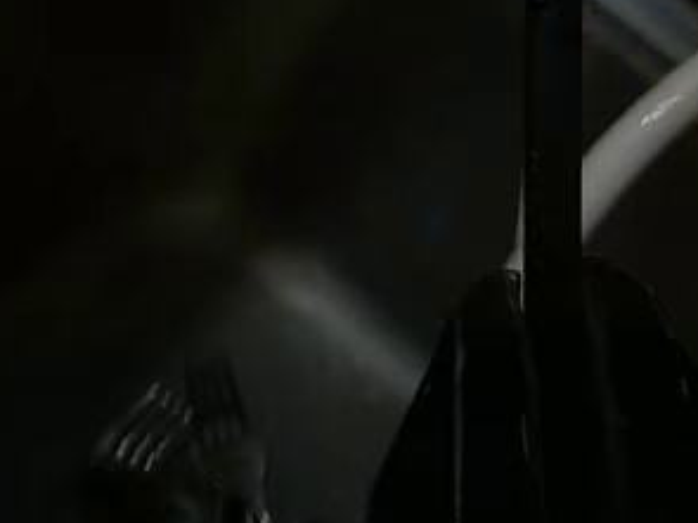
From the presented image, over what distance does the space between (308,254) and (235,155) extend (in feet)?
0.19

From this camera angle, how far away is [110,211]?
360 mm

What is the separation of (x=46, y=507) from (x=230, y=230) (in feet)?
0.39

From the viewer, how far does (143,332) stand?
15.05 inches

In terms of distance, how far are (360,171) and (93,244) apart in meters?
0.10

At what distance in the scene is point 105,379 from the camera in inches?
14.61

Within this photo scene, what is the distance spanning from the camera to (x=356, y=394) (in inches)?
16.04

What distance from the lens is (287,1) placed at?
0.32m

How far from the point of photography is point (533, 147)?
3.72 inches

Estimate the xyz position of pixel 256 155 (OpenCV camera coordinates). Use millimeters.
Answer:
(-35, -41, 368)

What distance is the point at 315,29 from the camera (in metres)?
0.33

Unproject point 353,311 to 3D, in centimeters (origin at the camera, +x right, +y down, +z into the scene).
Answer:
(0.2, 2.0, 41.1)

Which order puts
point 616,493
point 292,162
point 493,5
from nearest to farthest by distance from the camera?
point 616,493 → point 493,5 → point 292,162

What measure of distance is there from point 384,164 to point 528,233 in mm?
269

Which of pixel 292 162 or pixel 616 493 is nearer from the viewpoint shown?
pixel 616 493

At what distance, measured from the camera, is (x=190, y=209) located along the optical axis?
384mm

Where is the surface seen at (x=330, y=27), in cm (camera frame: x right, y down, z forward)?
(-0.7, -8.1, 32.5)

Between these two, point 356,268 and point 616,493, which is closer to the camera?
point 616,493

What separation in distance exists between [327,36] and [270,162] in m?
0.06

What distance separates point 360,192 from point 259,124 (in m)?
0.05

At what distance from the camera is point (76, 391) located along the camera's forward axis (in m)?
0.36

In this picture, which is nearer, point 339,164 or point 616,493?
point 616,493

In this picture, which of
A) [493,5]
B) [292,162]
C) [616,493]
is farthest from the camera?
[292,162]
